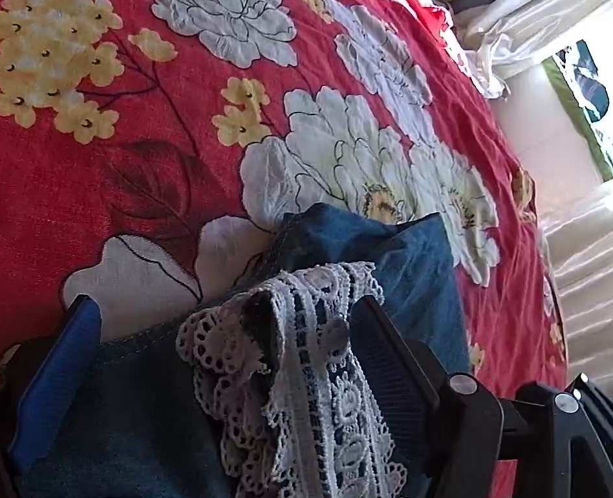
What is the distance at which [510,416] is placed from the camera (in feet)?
0.266

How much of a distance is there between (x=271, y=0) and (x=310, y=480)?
0.263 m

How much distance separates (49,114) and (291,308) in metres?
0.108

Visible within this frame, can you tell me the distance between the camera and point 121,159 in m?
0.131

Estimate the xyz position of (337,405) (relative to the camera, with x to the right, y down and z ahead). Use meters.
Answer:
(0.011, 0.048, 0.117)

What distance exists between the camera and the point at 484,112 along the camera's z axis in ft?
1.800

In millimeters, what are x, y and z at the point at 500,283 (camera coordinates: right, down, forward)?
(186, 37, 347)

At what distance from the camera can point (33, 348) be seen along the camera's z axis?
7.5 centimetres

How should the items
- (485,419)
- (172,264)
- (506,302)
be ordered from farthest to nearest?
(506,302) > (172,264) > (485,419)

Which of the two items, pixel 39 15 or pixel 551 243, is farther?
pixel 551 243

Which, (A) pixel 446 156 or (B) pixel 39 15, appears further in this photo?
(A) pixel 446 156

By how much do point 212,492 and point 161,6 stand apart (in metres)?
0.208

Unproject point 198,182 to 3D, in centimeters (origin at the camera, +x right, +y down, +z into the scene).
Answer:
(-4.2, -2.6, 15.2)

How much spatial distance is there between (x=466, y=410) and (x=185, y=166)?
0.426 ft

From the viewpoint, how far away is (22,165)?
0.342 feet

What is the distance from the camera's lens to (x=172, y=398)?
0.100 metres

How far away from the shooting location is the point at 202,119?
16.2cm

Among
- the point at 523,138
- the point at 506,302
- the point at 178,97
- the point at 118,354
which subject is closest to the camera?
the point at 118,354

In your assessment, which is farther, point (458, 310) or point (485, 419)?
point (458, 310)

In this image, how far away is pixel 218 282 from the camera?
0.145 metres

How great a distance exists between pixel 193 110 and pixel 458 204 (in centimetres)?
27.5

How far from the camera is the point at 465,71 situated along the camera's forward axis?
616 mm

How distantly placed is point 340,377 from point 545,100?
1.945 meters
